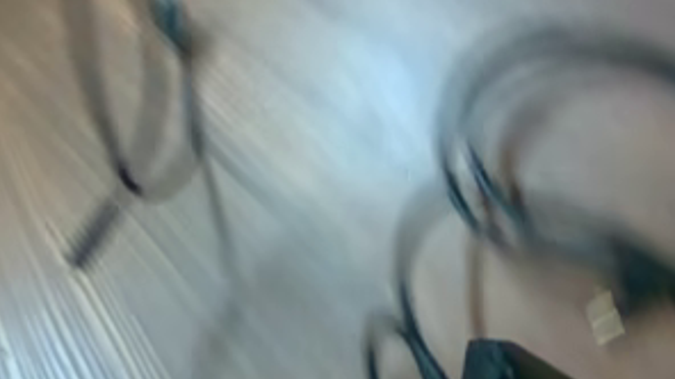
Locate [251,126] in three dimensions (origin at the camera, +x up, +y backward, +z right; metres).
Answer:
(0.039, -0.464, -0.054)

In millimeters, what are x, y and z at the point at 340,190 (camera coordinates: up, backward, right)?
(0, -424, 0)

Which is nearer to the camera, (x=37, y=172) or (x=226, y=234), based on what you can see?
(x=226, y=234)

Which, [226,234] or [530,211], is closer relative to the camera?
[530,211]

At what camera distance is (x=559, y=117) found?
38.9 cm

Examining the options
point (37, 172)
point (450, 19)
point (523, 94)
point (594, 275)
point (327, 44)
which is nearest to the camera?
point (594, 275)

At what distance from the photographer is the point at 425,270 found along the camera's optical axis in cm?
39.0

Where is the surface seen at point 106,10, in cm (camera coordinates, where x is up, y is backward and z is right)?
(14.3, -56.3, -18.4)

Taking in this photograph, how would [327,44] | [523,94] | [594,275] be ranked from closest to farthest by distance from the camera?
1. [594,275]
2. [523,94]
3. [327,44]

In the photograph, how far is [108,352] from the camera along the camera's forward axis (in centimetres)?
45.2

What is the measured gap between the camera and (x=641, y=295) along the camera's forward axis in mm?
350

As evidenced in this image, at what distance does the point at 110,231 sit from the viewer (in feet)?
1.585

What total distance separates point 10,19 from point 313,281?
399 millimetres

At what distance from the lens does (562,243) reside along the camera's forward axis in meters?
0.370

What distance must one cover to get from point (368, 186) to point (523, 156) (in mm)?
80

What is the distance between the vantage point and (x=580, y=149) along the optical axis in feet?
1.248

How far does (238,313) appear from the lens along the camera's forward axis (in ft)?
1.393

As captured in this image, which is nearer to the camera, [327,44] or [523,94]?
[523,94]

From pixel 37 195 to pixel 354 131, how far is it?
252 millimetres

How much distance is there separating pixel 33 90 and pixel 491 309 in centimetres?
39.4

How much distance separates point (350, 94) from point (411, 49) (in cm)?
4.3

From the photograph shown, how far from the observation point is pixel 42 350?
1.555 feet

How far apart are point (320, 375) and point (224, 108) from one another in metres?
0.179
